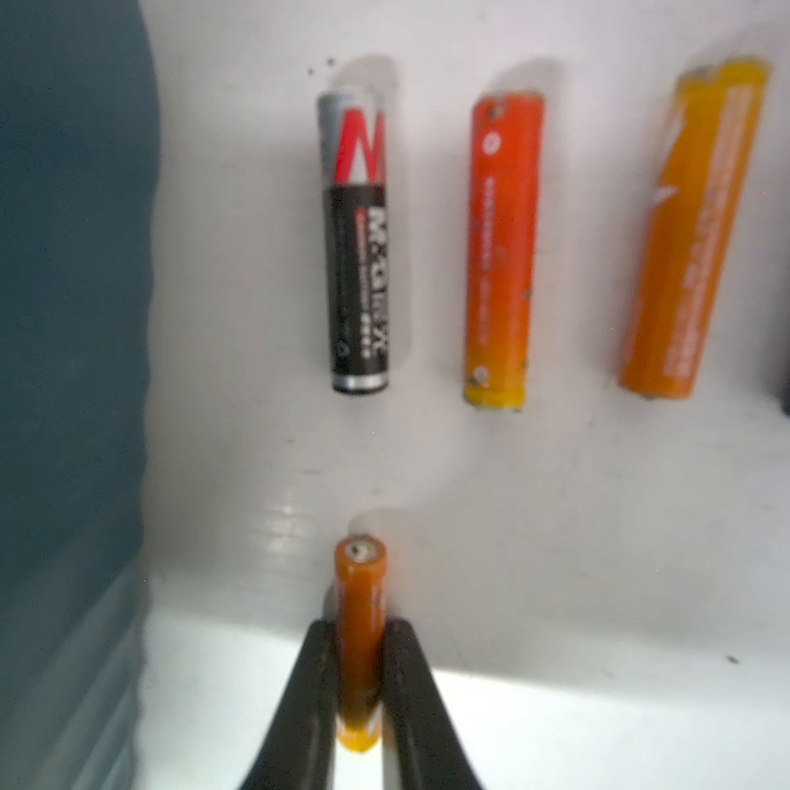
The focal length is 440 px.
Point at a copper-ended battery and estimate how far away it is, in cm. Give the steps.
Position in the image: (358, 552)
Edge pixels: (360, 536), (360, 751)
Size in the image = 751 - 536 = 215 px
Real size ≈ 4.3 cm
Distance = focal length · real size / size in the image = 440 · 4.3 / 215 = 8.8 cm
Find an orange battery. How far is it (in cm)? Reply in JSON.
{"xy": [718, 97], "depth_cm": 5.7}
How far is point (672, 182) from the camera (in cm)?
6.1
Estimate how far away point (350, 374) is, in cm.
7.3
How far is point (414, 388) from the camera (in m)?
0.080
